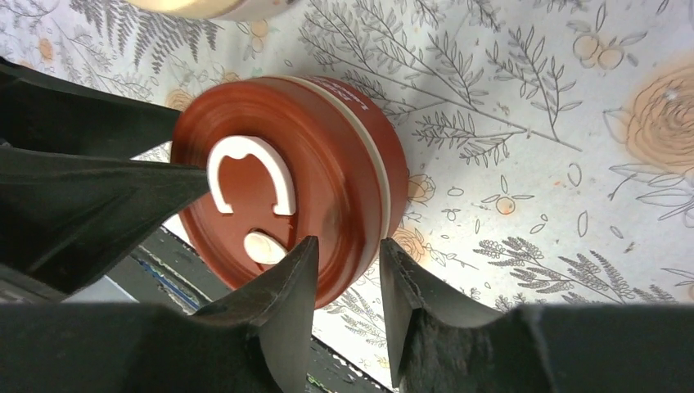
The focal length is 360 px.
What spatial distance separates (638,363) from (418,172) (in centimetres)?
16.7

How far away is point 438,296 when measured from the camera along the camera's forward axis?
8.2 centimetres

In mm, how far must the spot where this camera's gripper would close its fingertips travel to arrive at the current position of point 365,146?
42

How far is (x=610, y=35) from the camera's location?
0.456 feet

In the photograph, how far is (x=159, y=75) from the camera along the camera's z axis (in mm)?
261

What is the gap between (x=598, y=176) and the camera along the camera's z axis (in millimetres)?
157

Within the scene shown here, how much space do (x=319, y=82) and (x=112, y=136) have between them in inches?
4.70

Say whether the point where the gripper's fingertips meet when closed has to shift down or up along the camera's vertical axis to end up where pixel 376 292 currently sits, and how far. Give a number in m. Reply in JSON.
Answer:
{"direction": "down", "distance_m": 0.043}

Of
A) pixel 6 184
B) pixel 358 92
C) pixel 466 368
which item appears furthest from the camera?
pixel 358 92

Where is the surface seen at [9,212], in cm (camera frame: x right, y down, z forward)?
(-12.8, 0.4, 13.2)

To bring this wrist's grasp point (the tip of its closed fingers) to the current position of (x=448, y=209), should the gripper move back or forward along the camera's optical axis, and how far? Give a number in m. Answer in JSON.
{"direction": "forward", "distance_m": 0.044}

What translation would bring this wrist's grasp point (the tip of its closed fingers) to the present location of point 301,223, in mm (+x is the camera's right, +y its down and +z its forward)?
(-20, -9, 5)

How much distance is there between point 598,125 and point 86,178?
211 millimetres

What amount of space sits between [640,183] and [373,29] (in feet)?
0.465

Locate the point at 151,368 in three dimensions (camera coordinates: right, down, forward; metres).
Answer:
(-0.019, 0.016, 0.033)

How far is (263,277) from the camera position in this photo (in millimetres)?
98

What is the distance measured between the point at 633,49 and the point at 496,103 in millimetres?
53

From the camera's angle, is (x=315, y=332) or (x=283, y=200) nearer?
(x=283, y=200)

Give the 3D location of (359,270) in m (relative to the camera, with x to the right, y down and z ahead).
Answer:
(0.004, 0.031, 0.157)

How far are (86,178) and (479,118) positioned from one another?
172 millimetres

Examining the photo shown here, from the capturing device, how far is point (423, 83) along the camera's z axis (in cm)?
17.8

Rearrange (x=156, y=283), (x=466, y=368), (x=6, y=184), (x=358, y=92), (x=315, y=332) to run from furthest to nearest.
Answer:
1. (x=156, y=283)
2. (x=315, y=332)
3. (x=358, y=92)
4. (x=6, y=184)
5. (x=466, y=368)

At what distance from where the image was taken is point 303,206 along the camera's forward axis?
151 mm

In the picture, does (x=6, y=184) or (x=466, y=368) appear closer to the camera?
(x=466, y=368)

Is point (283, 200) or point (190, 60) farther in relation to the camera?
point (190, 60)

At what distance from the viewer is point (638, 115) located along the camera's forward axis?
14.3 centimetres

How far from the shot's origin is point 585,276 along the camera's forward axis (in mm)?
173
